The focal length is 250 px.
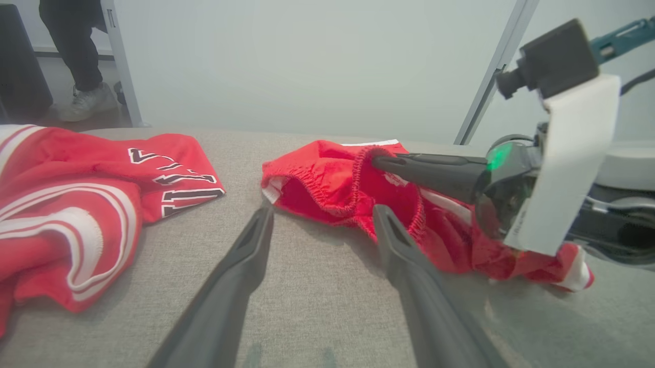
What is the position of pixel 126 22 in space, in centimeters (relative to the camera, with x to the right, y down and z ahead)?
(-42.3, -33.0, 52.2)

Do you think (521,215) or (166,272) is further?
(166,272)

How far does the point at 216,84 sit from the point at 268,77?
0.128 metres

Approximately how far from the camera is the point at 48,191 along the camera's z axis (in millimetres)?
184

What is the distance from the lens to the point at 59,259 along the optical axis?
0.150 meters

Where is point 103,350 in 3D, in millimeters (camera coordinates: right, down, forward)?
(-133, 105, 144)

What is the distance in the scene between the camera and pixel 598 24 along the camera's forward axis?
647 millimetres

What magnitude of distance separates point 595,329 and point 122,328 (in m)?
0.363

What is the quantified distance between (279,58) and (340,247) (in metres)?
0.532

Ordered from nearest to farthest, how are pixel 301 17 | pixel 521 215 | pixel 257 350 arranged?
pixel 521 215 → pixel 257 350 → pixel 301 17

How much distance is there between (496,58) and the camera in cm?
68.0

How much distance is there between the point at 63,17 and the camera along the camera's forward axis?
2.868 feet

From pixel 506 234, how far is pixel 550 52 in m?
0.099

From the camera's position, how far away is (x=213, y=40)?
567mm

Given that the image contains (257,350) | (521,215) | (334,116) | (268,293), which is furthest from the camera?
(334,116)

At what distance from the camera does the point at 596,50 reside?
0.382 ft

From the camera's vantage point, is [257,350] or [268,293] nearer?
[257,350]

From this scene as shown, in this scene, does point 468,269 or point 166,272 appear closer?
point 166,272

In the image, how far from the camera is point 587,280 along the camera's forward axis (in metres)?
0.217

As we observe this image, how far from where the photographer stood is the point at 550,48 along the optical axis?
12.3cm

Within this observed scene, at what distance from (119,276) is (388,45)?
672mm

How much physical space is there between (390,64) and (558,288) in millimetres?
584

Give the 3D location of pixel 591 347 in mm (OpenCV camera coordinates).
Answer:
(214, 137, 184)
